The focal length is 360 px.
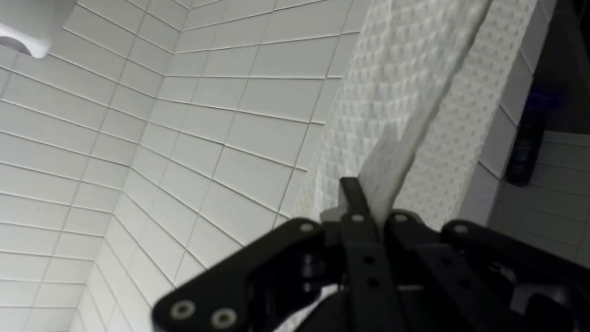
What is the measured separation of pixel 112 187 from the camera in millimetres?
1022

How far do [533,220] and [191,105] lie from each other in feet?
3.82

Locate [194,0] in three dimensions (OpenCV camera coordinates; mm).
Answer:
(-300, -495, 1065)

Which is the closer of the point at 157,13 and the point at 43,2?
the point at 43,2

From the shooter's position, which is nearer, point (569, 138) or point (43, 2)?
point (43, 2)

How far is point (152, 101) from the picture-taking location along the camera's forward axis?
1.05 metres

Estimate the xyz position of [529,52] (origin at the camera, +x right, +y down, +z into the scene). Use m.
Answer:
(0.315, -0.152, 0.480)

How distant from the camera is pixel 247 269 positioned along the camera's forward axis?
0.10 metres

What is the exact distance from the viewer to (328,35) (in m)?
0.59

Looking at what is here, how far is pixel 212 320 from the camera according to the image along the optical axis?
8.3 cm

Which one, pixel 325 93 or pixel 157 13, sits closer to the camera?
pixel 325 93

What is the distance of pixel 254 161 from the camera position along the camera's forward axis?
0.64 meters

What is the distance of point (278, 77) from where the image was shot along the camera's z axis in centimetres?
65.8

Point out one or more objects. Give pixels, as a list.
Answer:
- curtain (395, 74)

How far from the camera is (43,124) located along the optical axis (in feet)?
2.85

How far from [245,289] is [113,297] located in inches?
37.99

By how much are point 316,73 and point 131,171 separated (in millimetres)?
711

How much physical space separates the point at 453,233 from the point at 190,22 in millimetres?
1085
